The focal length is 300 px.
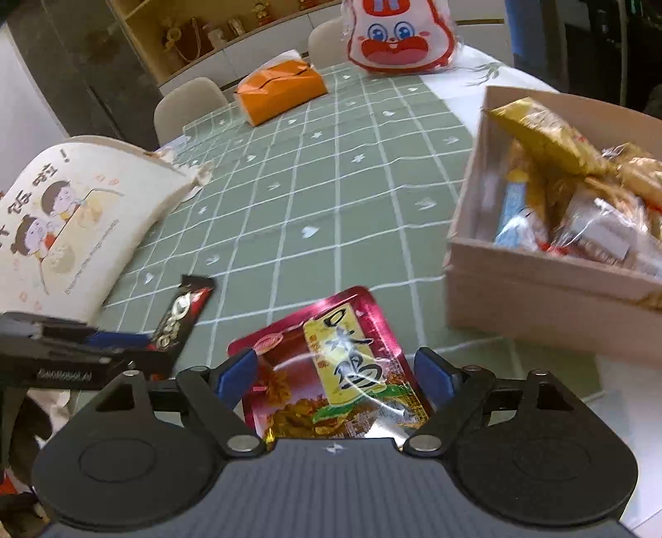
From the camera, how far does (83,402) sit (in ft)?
0.742

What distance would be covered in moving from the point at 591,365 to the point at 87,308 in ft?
1.527

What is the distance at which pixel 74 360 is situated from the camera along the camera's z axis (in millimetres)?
124

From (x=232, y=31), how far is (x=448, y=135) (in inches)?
59.62

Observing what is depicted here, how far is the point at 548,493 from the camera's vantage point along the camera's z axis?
0.034 meters

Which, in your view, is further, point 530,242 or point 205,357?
point 205,357

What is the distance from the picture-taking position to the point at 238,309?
229 mm

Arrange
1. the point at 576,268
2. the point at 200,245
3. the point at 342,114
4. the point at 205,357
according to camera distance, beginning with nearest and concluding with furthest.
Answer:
1. the point at 576,268
2. the point at 205,357
3. the point at 200,245
4. the point at 342,114

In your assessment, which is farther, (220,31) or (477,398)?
(220,31)

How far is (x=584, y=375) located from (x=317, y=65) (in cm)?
126.6

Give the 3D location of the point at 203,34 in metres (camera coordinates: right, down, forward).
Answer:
(-0.687, -1.283, 1.127)

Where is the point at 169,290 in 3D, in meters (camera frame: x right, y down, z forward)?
(-0.165, 0.011, 0.278)

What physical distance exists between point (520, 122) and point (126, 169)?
0.461 m

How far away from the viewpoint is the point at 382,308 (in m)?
0.188

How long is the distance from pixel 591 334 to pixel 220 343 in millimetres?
237

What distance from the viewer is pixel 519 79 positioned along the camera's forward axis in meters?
0.326

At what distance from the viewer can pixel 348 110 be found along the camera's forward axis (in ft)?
1.340

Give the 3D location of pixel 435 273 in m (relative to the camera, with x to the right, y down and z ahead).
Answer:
(0.065, -0.003, 0.190)

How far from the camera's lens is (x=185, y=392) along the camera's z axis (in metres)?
0.073

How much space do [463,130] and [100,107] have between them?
6.599 feet

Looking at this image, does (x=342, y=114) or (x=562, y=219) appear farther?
(x=342, y=114)

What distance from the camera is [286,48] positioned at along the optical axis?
1.065 meters

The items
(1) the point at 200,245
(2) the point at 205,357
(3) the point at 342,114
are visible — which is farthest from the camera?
(3) the point at 342,114
